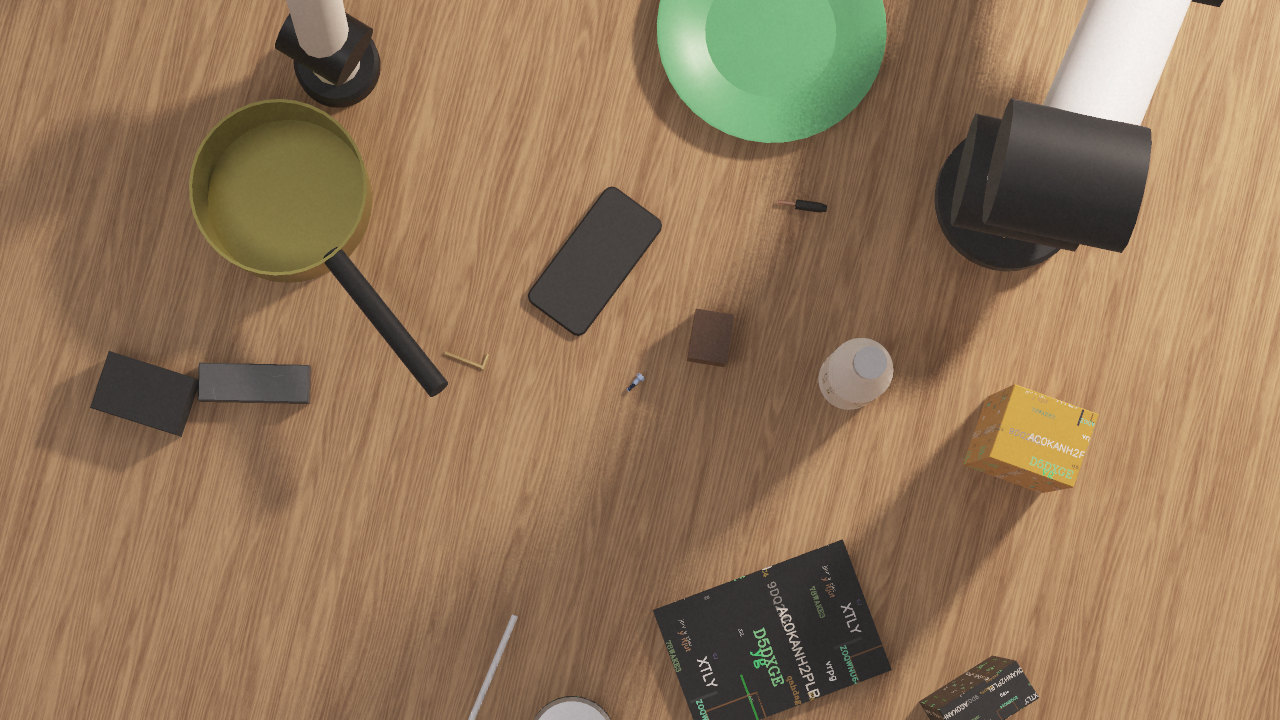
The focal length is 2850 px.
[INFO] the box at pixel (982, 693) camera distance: 2.6 m
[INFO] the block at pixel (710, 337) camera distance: 2.8 m
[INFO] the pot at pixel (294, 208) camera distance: 2.8 m
